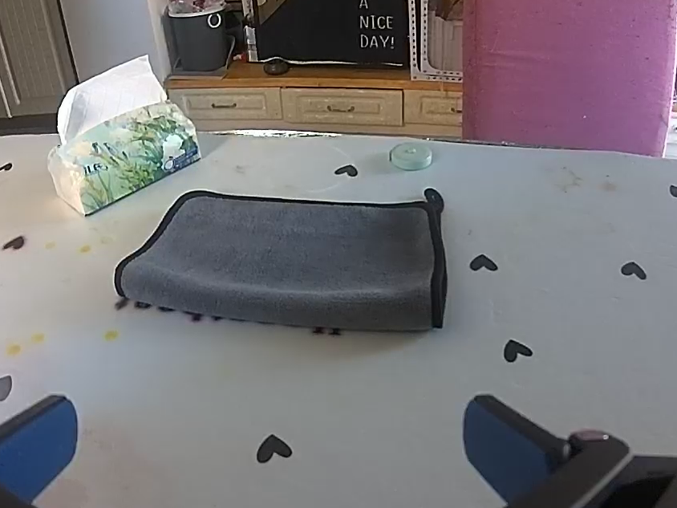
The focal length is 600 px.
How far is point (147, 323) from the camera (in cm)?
52.7
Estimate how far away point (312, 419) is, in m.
0.427
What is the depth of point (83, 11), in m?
2.267
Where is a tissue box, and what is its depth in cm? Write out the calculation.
Position in the image: (126, 154)
Edges: (56, 187), (189, 122)
Size in pixels = sqrt((189 - 56)^2 + (187 - 122)^2) = 148 px
True size ≈ 18.1 cm
Depth = focal length * true size / size in pixels = 600 * 18.1 / 148 = 73.4 cm
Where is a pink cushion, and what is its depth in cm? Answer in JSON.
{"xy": [567, 59], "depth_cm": 167.9}
